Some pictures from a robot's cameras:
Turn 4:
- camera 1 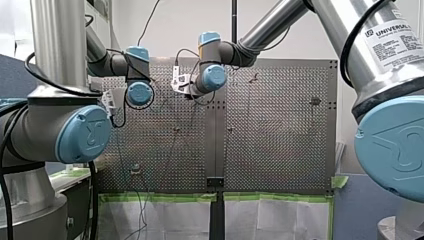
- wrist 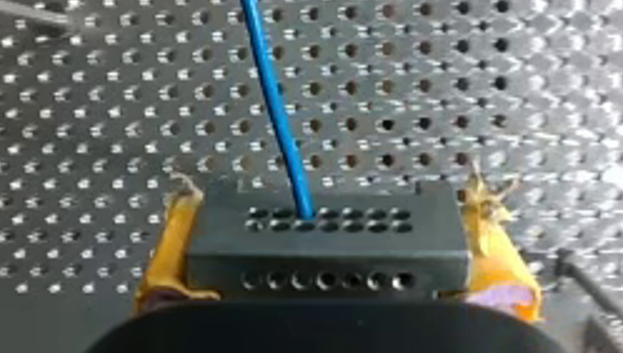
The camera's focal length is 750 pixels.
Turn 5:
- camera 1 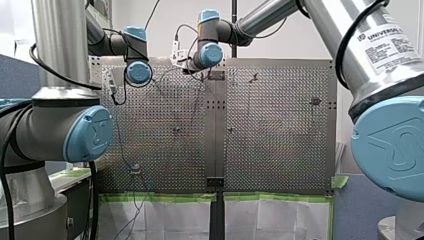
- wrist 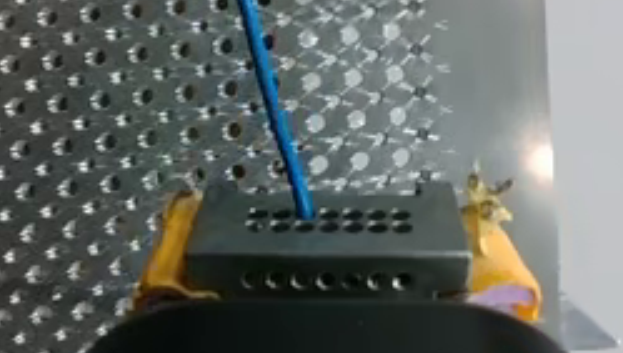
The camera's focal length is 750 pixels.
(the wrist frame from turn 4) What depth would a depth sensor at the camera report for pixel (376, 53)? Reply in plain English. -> Seen from the camera, pixel (376, 53) lies at a depth of 40 centimeters.
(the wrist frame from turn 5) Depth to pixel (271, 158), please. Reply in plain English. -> The photo places pixel (271, 158) at a depth of 36 centimeters.
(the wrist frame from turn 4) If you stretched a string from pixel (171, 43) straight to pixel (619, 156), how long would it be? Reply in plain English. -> From pixel (171, 43) to pixel (619, 156) it is 25 centimeters.
